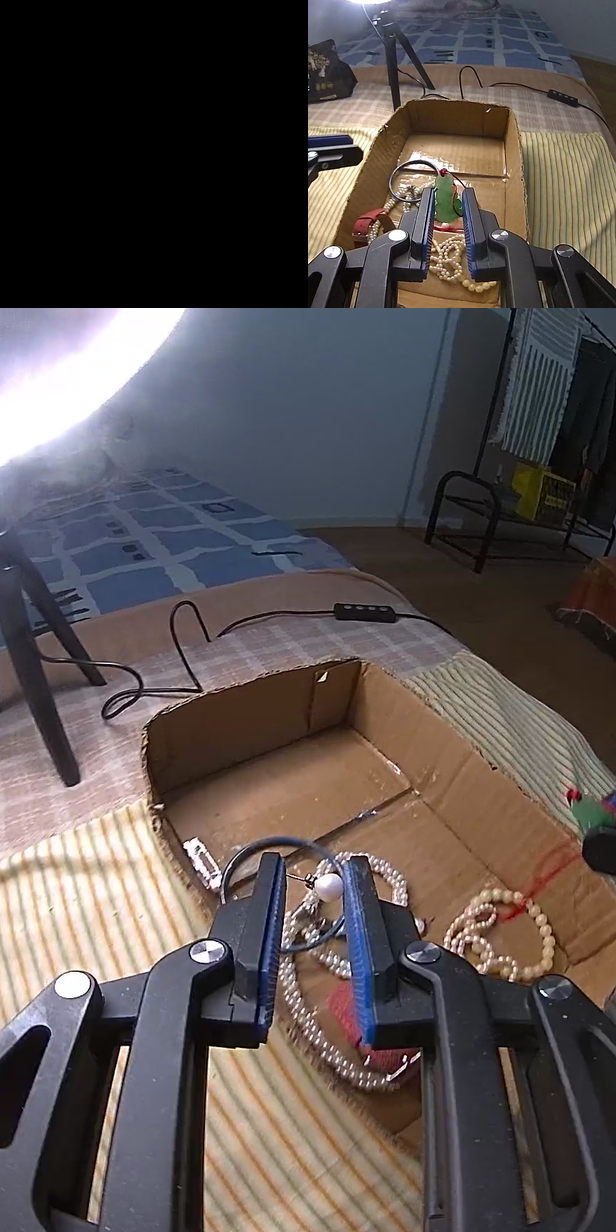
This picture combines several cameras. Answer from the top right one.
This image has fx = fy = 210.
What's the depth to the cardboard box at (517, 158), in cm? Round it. 25
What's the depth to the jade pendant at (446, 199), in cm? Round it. 13
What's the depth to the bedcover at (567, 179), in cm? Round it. 28
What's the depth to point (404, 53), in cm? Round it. 63
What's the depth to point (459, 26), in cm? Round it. 84
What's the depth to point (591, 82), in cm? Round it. 114
